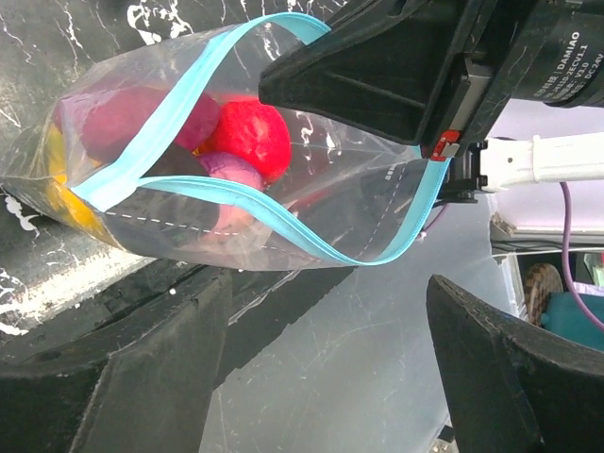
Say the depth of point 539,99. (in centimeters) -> 16.8 cm.
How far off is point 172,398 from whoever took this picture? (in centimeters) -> Roughly 9.8 cm from the viewpoint.
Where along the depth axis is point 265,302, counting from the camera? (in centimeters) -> 47.1 cm.
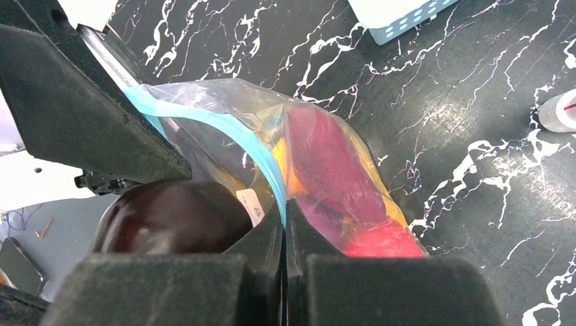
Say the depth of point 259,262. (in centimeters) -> 7.5 cm.
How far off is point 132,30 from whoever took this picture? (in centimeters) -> Roughly 48.8 cm from the viewpoint.
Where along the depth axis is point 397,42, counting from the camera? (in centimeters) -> 33.0 cm.
